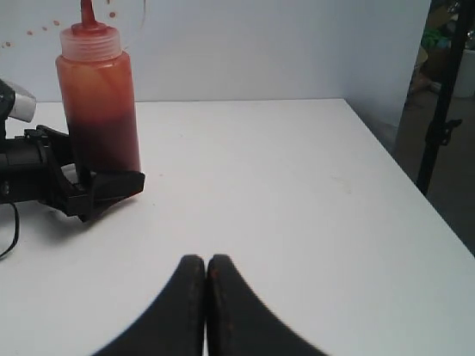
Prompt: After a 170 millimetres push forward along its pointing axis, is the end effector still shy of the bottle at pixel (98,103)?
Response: yep

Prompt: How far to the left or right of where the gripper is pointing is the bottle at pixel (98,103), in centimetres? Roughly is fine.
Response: left: 10

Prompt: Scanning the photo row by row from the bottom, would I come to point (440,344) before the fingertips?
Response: yep

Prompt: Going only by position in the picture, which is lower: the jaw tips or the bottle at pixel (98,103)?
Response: the jaw tips

